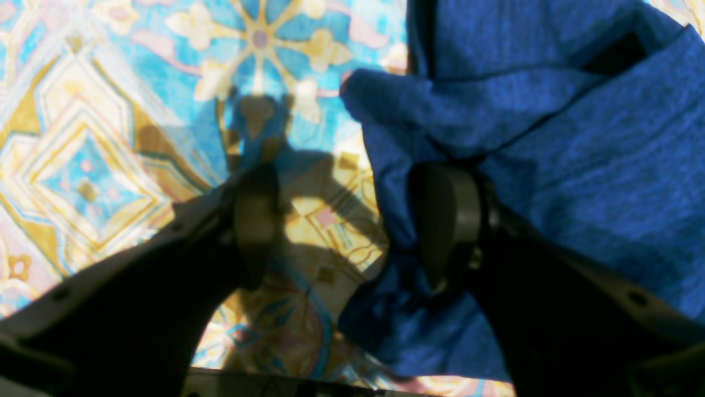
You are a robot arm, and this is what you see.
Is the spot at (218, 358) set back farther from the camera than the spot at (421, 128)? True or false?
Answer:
True.
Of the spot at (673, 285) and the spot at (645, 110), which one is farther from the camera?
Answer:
The spot at (673, 285) sits farther back.
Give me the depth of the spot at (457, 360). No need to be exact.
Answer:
About 130 mm.
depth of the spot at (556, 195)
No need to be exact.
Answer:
That's 116 mm.
